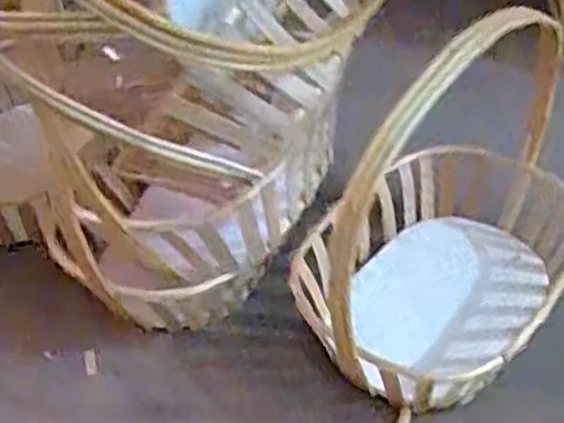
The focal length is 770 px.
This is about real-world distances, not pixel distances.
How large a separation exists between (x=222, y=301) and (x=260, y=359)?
88 mm

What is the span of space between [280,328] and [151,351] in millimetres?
163

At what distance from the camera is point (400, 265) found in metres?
1.039

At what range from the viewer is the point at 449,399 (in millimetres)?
882

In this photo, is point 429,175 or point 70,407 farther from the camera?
point 429,175

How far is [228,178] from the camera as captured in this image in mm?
770

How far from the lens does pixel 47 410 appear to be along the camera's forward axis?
927 mm

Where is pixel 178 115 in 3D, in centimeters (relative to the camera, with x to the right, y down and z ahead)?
(-9.5, -8.8, 72.3)

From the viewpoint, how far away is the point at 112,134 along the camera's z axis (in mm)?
731

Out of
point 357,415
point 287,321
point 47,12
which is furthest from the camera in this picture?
point 287,321

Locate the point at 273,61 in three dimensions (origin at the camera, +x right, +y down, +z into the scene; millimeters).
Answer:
(-7, -126, 656)

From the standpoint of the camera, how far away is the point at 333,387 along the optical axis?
35.64 inches

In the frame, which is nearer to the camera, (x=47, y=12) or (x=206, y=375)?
(x=47, y=12)

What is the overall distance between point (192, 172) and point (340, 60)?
18.1cm

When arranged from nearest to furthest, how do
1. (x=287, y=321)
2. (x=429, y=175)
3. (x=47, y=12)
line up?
(x=47, y=12) → (x=287, y=321) → (x=429, y=175)

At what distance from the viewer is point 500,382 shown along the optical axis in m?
0.899

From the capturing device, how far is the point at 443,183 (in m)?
1.091

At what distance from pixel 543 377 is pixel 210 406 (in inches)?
15.60

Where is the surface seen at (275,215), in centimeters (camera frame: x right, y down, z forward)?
(-0.7, 0.5, 90.6)

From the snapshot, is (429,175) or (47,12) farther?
(429,175)

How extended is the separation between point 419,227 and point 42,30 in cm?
58.8

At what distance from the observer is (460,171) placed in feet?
3.563

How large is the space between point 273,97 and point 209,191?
0.141 metres
